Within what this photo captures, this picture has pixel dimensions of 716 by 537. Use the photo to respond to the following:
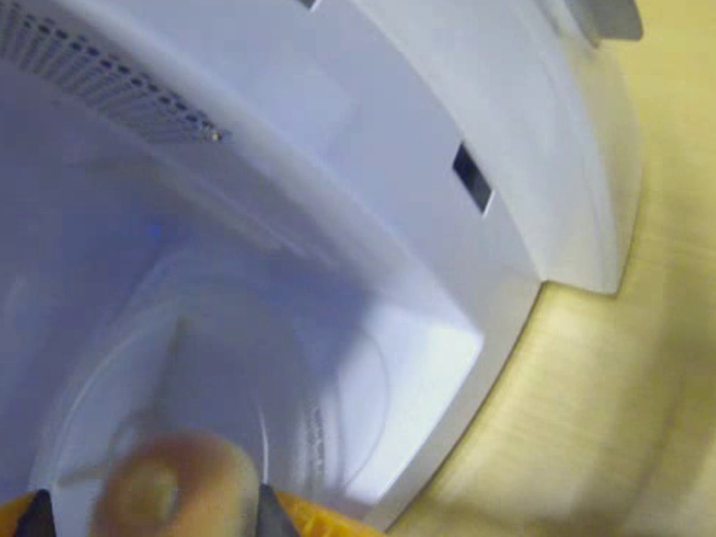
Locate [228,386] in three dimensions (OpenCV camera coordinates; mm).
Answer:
(-56, 60, 194)

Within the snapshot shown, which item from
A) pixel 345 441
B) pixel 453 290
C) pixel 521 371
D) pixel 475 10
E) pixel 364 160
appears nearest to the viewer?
pixel 475 10

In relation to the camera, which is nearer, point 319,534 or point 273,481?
point 319,534

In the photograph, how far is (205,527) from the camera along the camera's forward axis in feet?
0.401

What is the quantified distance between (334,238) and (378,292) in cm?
4.2

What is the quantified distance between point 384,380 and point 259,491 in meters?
0.063

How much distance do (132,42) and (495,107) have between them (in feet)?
0.267

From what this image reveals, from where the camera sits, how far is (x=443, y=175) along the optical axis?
0.118 meters

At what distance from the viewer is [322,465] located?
157 mm

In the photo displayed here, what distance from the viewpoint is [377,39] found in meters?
0.091

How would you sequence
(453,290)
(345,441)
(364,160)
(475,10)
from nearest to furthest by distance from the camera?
(475,10) < (364,160) < (453,290) < (345,441)

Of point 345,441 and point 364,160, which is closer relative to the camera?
point 364,160

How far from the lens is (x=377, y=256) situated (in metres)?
0.134

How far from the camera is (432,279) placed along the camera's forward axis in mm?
130

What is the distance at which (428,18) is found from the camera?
83 millimetres

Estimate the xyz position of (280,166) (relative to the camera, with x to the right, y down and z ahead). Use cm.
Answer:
(-1.6, -2.6, 10.0)

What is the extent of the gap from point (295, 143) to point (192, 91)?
0.022 meters

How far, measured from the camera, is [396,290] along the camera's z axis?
15.9 cm

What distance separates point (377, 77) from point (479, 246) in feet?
0.221

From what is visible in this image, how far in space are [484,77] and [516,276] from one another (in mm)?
89

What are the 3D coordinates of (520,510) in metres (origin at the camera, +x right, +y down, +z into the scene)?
(0.079, 0.103, 0.159)

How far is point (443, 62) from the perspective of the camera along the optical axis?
3.71 inches

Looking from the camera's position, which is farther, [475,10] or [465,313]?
[465,313]
